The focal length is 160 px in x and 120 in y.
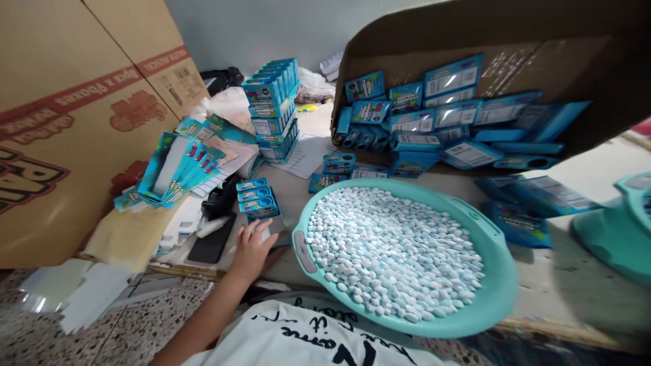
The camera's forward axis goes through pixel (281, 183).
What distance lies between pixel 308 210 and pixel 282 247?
0.14 m

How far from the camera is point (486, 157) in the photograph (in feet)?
1.25

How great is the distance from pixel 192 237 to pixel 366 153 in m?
0.59

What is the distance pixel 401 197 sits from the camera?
0.36 m

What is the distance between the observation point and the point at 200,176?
45.4 centimetres

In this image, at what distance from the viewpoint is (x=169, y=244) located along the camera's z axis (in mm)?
392

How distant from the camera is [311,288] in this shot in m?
0.33

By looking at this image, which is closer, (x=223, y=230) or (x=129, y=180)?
(x=223, y=230)

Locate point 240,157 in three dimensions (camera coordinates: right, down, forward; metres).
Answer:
(-0.130, -0.109, 0.512)

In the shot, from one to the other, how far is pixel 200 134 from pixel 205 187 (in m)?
0.29

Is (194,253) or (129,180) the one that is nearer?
(194,253)

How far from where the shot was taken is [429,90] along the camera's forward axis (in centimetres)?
41.9

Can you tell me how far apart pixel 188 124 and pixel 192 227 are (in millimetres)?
477

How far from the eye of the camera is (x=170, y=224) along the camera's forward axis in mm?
401

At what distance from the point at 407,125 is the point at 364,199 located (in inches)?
12.32

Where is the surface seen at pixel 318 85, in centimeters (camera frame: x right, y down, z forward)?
(16.6, -58.5, 72.7)

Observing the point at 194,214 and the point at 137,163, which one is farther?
the point at 137,163

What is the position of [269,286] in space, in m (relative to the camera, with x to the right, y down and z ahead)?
(-0.025, 0.278, 0.331)

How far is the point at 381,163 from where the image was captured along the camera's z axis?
0.47m

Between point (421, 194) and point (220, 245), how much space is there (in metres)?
0.49

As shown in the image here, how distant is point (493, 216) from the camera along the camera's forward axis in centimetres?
34.6
